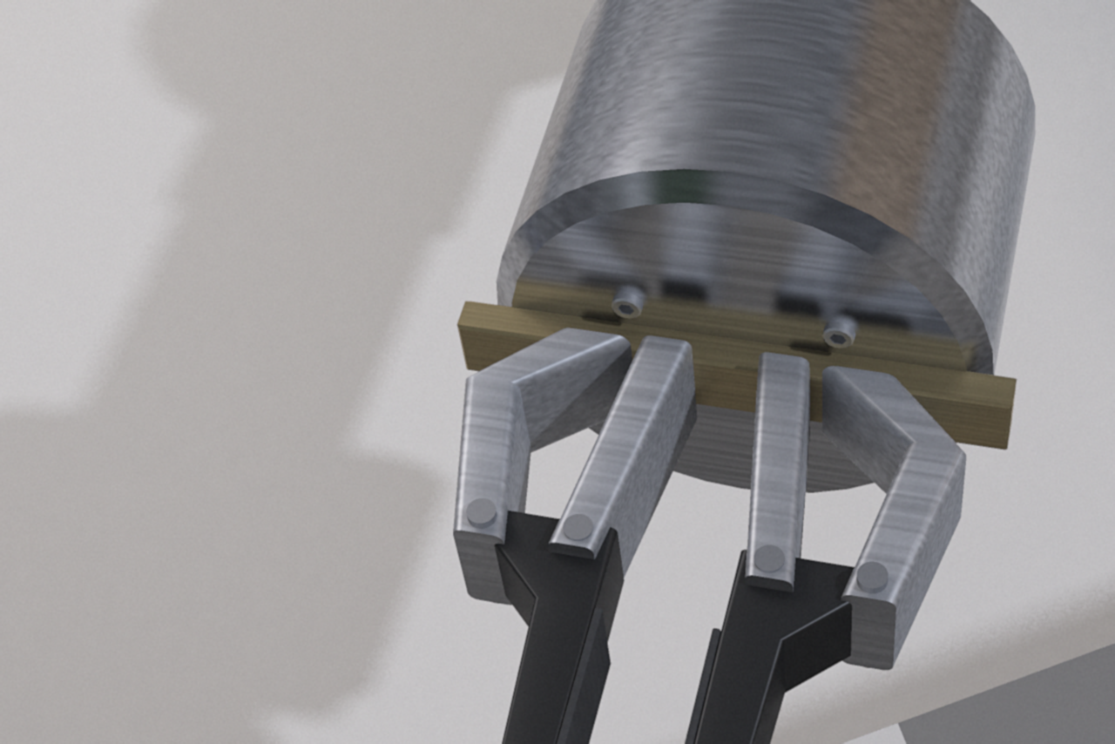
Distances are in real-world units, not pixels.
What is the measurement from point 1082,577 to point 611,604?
194 millimetres

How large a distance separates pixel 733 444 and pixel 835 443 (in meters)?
0.026

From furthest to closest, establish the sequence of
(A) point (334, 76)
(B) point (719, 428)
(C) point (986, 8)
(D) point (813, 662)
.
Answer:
1. (A) point (334, 76)
2. (C) point (986, 8)
3. (B) point (719, 428)
4. (D) point (813, 662)

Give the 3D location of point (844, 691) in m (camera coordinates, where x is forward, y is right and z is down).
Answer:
(0.487, 0.065, 0.072)

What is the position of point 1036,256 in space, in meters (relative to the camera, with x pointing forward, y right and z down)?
(0.544, 0.120, -0.029)

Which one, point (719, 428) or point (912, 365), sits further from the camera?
point (719, 428)

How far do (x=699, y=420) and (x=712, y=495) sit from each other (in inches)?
6.39

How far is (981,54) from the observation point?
350 mm

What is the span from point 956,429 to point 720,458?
49 millimetres

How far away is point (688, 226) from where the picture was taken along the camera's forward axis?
32.8 centimetres

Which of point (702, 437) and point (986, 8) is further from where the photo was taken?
point (986, 8)

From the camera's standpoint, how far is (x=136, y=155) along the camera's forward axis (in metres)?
0.655

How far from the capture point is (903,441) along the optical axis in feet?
1.074

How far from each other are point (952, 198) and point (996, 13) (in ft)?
0.914

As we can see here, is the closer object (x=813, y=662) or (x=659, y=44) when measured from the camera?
(x=813, y=662)

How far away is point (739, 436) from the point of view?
14.50 inches

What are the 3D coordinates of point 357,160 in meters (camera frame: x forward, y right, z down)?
(0.628, -0.058, -0.061)

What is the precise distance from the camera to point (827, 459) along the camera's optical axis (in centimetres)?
36.7

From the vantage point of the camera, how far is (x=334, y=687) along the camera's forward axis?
524mm

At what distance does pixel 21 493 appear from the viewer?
58.8 centimetres

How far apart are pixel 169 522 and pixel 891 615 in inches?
11.66

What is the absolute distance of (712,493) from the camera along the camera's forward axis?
0.528 m

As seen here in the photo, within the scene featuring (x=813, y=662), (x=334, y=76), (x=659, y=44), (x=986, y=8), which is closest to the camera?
(x=813, y=662)
